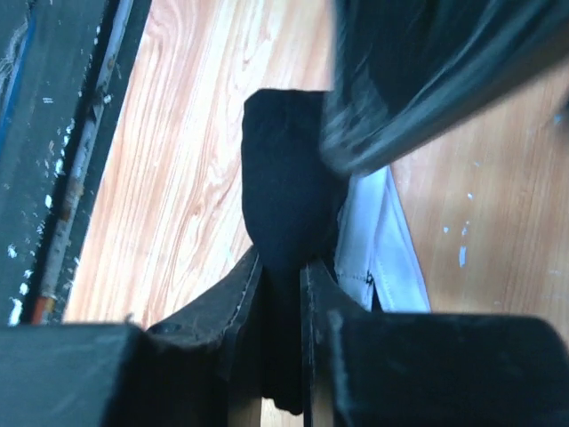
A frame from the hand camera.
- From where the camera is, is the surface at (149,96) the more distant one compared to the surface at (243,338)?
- yes
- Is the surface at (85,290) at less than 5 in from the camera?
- no
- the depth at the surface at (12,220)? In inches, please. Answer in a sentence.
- The distance between the lens and the surface at (12,220) is 10.4 in.
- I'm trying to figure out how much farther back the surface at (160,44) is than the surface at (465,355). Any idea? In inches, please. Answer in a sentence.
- Taking the surface at (465,355) as the reference, the surface at (160,44) is farther away by 8.2 in.
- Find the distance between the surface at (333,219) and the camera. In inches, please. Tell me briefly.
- The depth of the surface at (333,219) is 5.2 in.
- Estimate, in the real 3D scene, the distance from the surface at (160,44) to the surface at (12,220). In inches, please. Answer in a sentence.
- The 3D distance between the surface at (160,44) and the surface at (12,220) comes to 6.1 in.
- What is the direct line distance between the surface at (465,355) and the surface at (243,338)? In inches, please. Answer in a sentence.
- Measured in 3D, the distance from the surface at (465,355) to the surface at (243,338) is 2.3 in.
